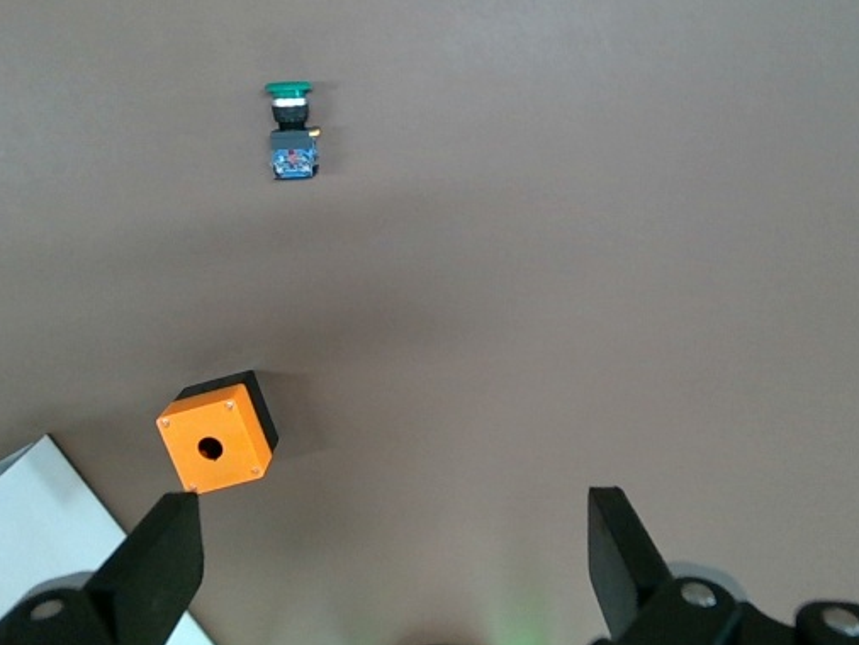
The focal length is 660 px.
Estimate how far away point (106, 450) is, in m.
0.633
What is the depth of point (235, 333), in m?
0.605
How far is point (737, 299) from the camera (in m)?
0.601
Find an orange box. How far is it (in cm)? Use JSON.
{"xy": [218, 431], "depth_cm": 56.0}
